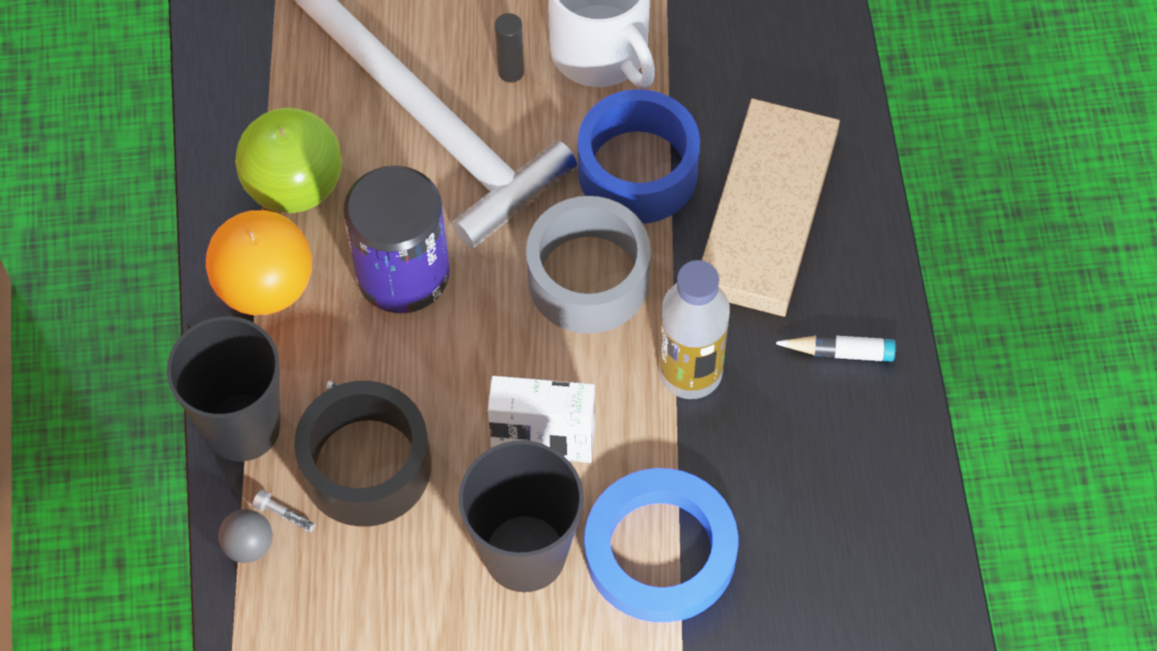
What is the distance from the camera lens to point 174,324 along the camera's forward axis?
2.53m

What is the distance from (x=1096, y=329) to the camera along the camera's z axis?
2.52 metres

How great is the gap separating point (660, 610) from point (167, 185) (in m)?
1.10

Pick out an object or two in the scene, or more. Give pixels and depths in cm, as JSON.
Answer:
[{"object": "mug", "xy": [601, 41], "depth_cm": 186.7}, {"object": "cup", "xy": [522, 512], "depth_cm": 174.9}]

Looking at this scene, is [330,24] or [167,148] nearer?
[330,24]

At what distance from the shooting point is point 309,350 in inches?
71.74

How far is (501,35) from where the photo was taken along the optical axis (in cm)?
187.1

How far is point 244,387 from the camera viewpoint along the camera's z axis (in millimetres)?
1792

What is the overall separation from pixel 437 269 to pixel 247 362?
0.16m

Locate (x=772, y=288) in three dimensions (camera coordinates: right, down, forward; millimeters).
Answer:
(151, -28, 1819)

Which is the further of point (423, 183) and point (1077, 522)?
point (1077, 522)

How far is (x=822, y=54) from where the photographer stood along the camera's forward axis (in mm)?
1943

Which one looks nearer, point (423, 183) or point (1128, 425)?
point (423, 183)

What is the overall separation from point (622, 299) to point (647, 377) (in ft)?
0.21

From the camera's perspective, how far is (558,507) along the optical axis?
5.641ft

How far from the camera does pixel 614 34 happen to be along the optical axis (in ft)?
6.11

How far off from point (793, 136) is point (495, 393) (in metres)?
0.35

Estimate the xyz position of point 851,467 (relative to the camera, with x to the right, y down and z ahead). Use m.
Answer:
(0.207, 0.107, 1.777)
